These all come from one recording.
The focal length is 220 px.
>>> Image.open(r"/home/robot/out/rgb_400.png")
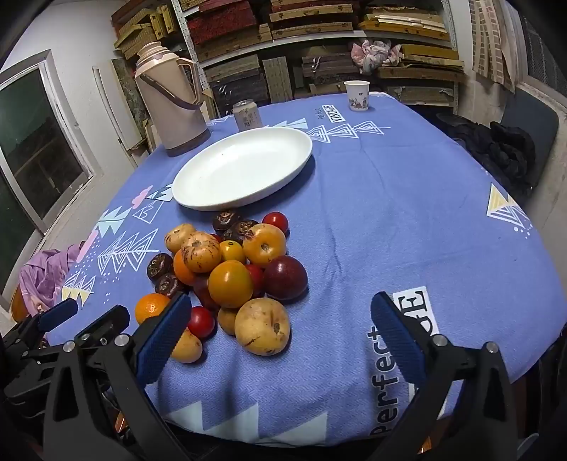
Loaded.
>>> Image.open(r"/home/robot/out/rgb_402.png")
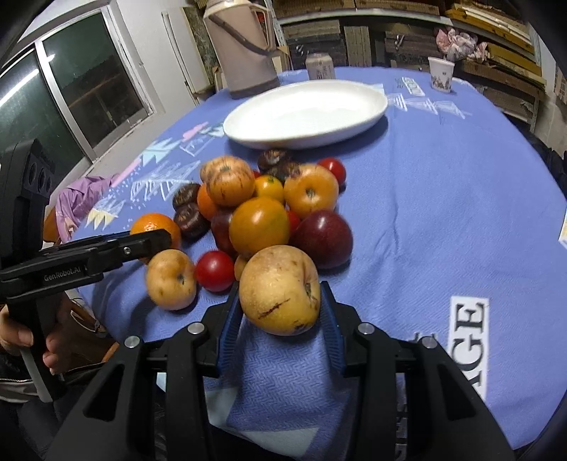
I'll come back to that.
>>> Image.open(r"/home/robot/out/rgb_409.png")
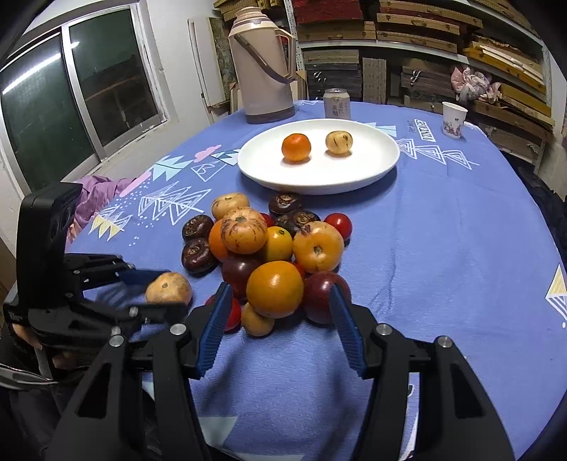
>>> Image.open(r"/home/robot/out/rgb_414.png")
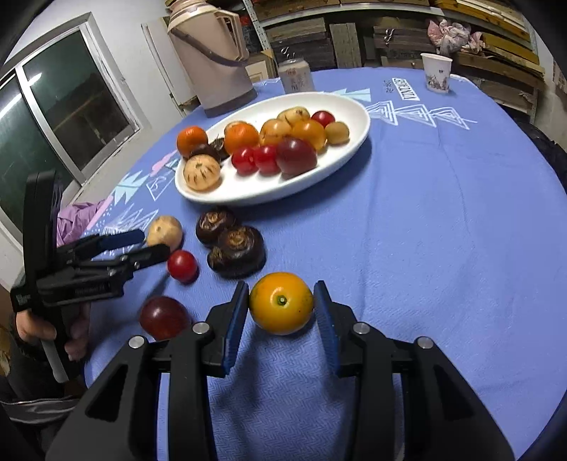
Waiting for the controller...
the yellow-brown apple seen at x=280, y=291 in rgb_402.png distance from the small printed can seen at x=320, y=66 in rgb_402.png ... 50.6 cm.
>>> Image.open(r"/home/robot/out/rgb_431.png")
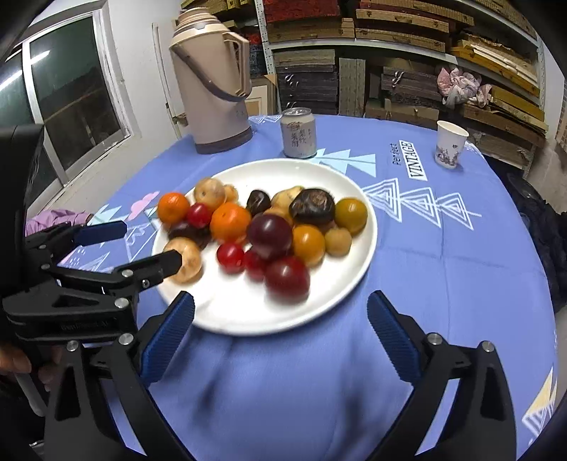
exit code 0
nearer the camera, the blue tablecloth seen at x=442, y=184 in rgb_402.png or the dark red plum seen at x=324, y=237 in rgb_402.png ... The dark red plum.
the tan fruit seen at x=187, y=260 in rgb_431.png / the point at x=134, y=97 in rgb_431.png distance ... 144.9 cm.
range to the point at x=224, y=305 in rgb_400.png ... 16.7 cm.
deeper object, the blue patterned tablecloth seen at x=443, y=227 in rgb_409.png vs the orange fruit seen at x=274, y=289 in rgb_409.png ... The blue patterned tablecloth.
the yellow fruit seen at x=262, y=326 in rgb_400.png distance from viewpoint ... 14.6 cm.
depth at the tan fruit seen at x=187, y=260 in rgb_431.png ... 20.6 cm.
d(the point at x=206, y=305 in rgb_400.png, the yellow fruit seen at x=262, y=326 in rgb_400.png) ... 7.0 cm.
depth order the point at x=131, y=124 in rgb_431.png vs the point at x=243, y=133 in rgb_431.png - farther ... The point at x=131, y=124 in rgb_431.png.
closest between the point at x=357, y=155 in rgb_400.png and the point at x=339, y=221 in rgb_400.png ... The point at x=339, y=221 in rgb_400.png.
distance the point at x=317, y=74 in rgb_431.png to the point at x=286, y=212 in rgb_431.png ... 127.7 cm.
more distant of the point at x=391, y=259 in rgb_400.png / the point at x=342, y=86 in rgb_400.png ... The point at x=342, y=86 in rgb_400.png.
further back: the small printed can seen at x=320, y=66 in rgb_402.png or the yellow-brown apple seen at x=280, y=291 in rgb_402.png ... The small printed can.
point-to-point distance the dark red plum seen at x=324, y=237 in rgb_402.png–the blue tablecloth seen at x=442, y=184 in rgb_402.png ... 15.0 cm.
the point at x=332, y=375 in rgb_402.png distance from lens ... 10.0 cm.
